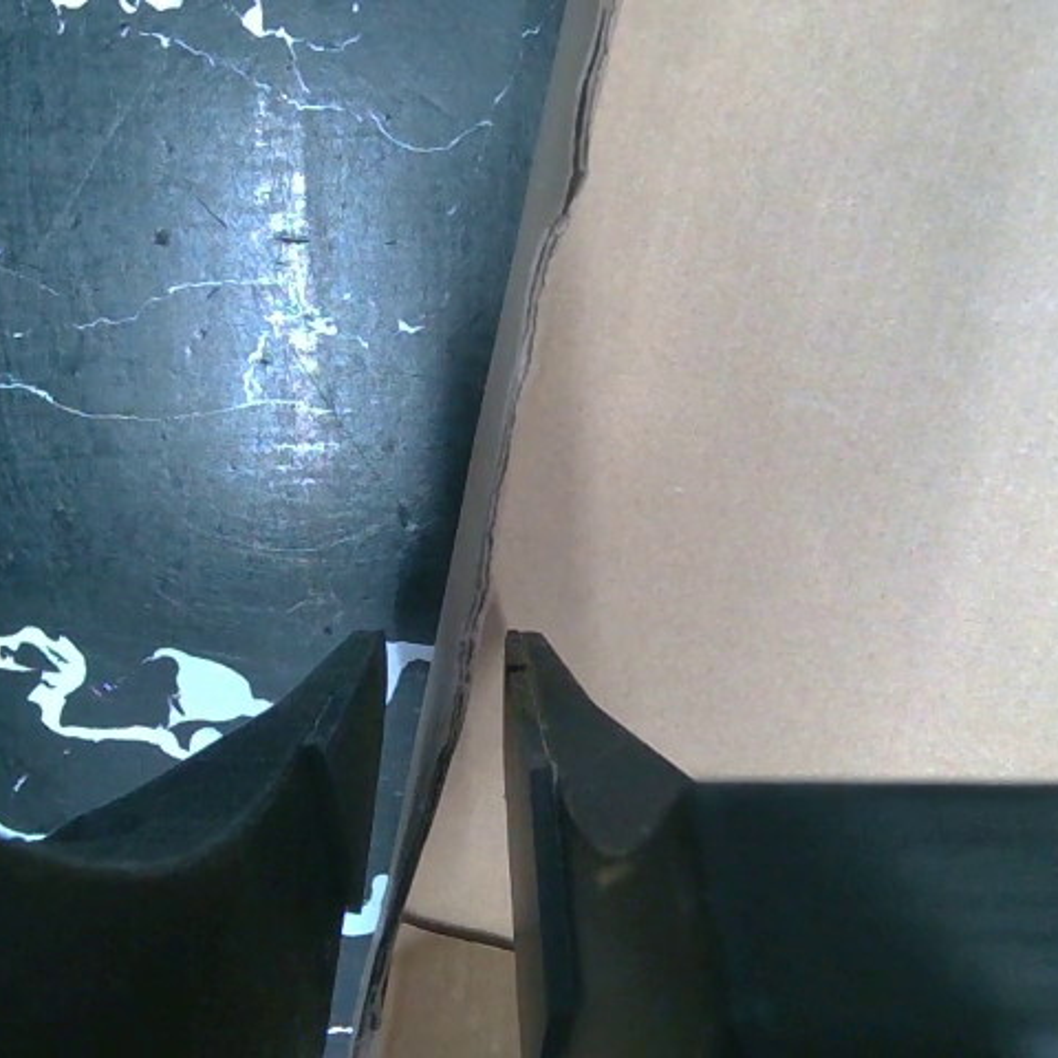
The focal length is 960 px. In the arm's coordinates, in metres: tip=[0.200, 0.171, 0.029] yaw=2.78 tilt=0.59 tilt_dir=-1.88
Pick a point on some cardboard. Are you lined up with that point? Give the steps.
Cardboard: at (944, 486)
Spot straight below the gripper: (445, 612)
Offset right in the image ~ 0.081 m
Offset up in the image ~ 0.024 m
Image right, in the arm's axes = (cos(yaw), sin(yaw)) = (cos(2.78), sin(2.78)) = (-0.935, 0.354)
Image up, in the arm's axes = (-sin(yaw), cos(yaw)) = (-0.354, -0.935)
Move = offset right * image right + offset up * image up = 0.081 * (-0.935, 0.354) + 0.024 * (-0.354, -0.935) = (-0.084, 0.006) m
Goal = tip + move = (0.200, 0.171) + (-0.084, 0.006) = (0.116, 0.177) m
Distance to move = sqrt((-0.084)**2 + 0.006**2) = 0.084 m
Lined up (within 0.02 m)? 0.084 >= 0.02, so no
